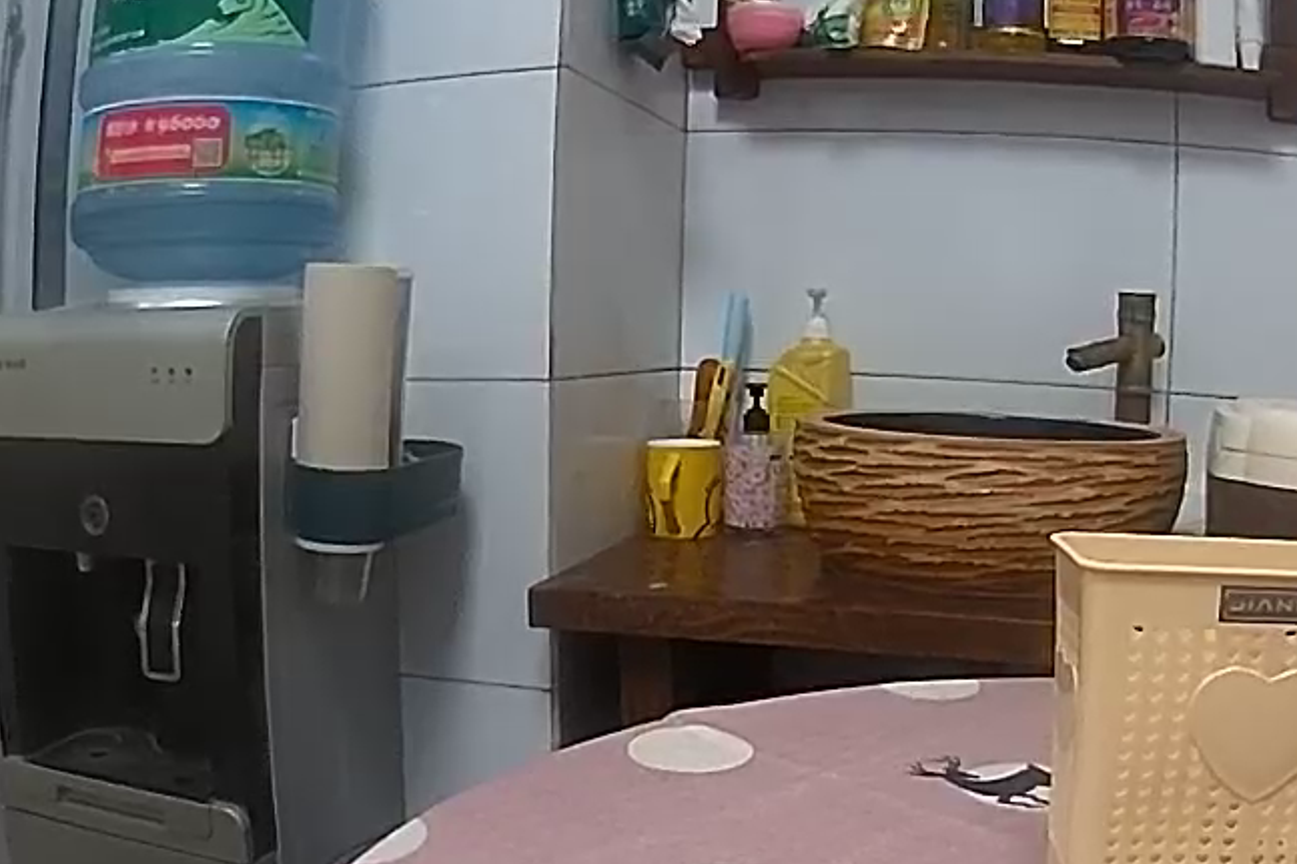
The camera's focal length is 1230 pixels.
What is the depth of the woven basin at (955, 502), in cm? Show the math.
True size ≈ 35.1 cm
Edge pixels: (798, 489), (1176, 514)
Size in the image = sqrt((1176 - 798)^2 + (514 - 489)^2) = 379 px
Distance = focal length * true size / size in the image = 1230 * 35.1 / 379 = 113.9 cm
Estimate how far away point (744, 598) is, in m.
1.07
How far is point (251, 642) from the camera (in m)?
0.95
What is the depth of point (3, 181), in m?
0.99
